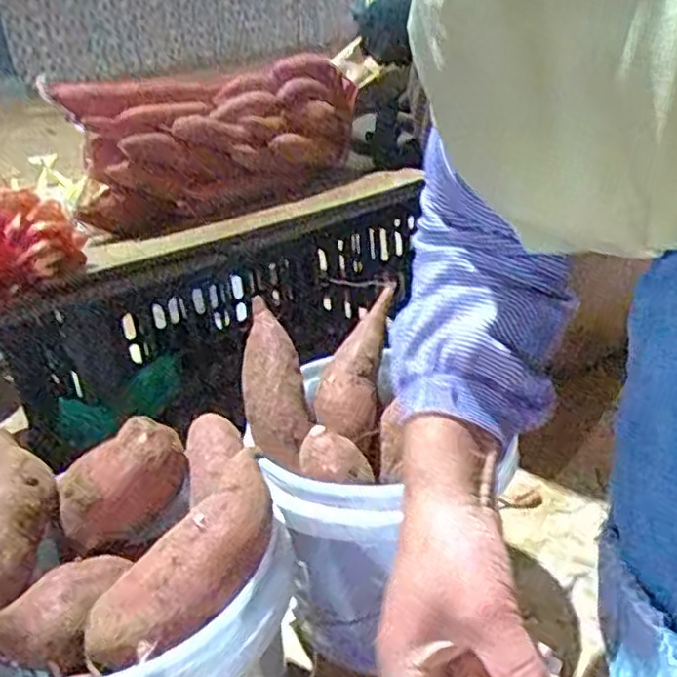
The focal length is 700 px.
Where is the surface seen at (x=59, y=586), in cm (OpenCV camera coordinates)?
(-16.6, 14.8, 41.7)

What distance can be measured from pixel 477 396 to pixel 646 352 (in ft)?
0.365

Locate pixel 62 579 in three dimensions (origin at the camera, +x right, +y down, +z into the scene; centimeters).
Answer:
(-16.6, 14.5, 42.1)

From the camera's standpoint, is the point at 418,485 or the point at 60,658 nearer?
the point at 418,485

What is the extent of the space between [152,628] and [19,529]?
117 millimetres

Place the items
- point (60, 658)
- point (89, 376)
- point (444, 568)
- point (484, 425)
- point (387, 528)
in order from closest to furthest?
1. point (444, 568)
2. point (484, 425)
3. point (60, 658)
4. point (387, 528)
5. point (89, 376)

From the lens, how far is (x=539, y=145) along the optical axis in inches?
9.53

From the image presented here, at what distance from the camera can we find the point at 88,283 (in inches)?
23.18

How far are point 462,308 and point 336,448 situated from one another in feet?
0.549

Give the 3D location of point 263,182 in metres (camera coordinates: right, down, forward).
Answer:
(-0.083, -0.172, 0.776)

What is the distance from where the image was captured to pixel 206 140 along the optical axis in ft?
2.398

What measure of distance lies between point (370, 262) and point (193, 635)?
53.1 cm

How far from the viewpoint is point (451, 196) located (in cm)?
37.7

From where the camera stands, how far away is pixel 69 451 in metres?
0.649

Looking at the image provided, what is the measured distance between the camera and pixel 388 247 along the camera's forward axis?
82.8 centimetres

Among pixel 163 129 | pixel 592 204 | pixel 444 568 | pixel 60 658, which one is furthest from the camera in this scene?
pixel 163 129

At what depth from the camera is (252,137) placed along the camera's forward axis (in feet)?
2.490

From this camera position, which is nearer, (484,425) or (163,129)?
(484,425)

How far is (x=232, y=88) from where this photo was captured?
30.73 inches

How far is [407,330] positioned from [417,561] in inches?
4.90

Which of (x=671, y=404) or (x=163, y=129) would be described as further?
(x=163, y=129)

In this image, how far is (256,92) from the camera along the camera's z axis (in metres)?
0.787

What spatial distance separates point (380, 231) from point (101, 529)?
1.634ft
